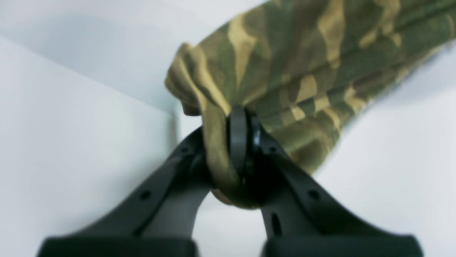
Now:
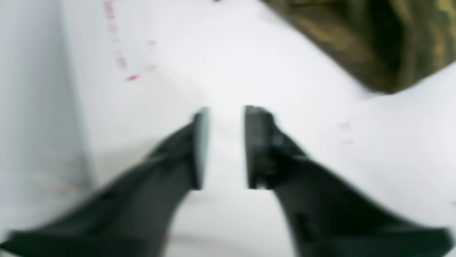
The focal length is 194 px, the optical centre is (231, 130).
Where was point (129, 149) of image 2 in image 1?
[219, 242]
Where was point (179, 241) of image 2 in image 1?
out of view
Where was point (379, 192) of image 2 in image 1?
out of view
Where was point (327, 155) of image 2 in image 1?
out of view
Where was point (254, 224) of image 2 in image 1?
out of view
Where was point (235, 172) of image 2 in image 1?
out of view
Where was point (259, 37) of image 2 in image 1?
[334, 170]
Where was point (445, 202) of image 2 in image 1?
out of view
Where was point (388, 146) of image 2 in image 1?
out of view
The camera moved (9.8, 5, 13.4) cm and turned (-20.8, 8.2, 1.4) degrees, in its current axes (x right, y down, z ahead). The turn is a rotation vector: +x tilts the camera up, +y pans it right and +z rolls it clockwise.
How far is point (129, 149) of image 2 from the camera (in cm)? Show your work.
Match in image 1: (219, 242)
Lens distortion: small
Corrected for the turn = (219, 242) rotated by (20.8, -8.2, -1.4) degrees = (195, 163)
Parallax in x = 195 - 129 = 66 px
Pixels from centre = 195 - 231 = -36 px
Depth = (focal length × move right - pixels from centre × move ahead) / parallax = (194 × 9.8 - (-36) × 13.4) / 66 = (1901.2 - (-482.4)) / 66 = 2383.6 / 66 = 36.1 cm
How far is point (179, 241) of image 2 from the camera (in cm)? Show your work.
Match in image 1: out of view, so can't triangulate
Estimated depth ≈ 31.3 cm
